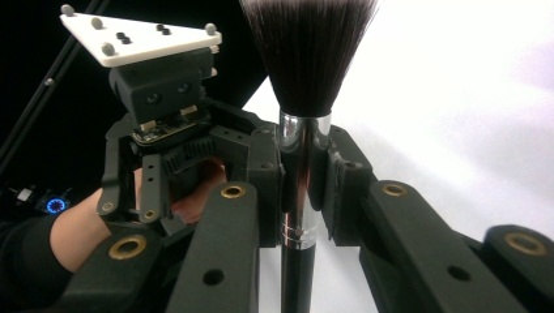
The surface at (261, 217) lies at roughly 8.2 centimetres from the camera.
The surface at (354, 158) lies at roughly 8.3 centimetres from the camera.
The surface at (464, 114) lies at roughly 18.9 centimetres from the camera.
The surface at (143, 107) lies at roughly 16.8 centimetres from the camera.
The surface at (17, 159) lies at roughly 114.2 centimetres from the camera.
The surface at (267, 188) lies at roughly 8.0 centimetres from the camera.
